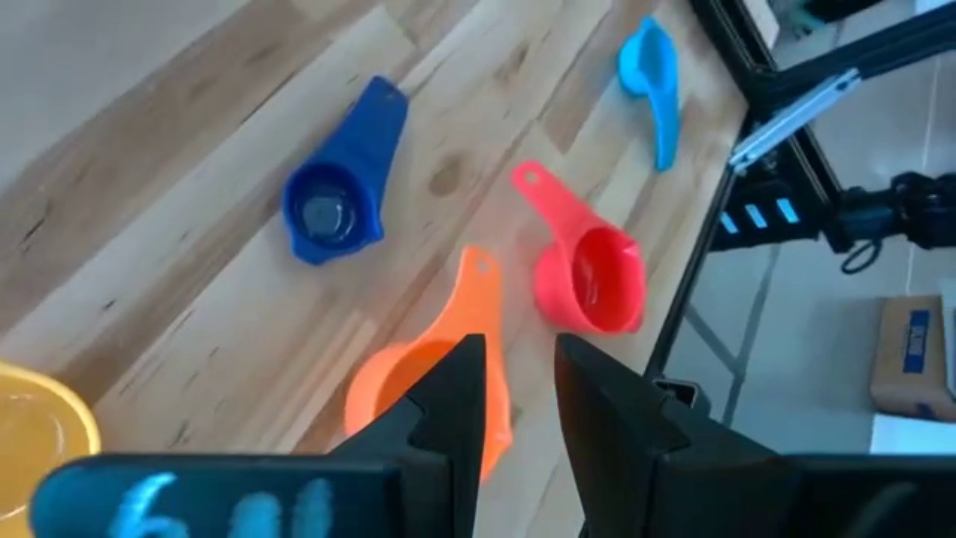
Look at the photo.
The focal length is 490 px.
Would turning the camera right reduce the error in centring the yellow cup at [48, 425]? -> no
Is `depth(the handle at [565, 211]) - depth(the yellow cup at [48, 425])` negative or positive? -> positive
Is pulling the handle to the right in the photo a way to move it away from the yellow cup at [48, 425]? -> yes
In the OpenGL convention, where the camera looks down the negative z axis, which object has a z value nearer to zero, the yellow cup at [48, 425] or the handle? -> the yellow cup
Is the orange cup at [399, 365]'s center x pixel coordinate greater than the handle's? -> no
